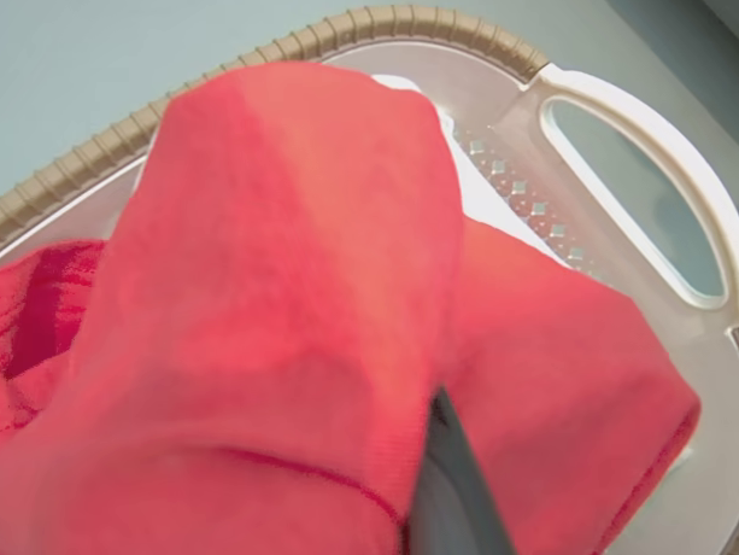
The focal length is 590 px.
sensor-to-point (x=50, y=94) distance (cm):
33
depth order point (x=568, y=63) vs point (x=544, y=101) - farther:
point (x=568, y=63)
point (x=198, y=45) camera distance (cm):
36
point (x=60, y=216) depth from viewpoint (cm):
18
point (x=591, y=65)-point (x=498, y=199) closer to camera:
point (x=498, y=199)
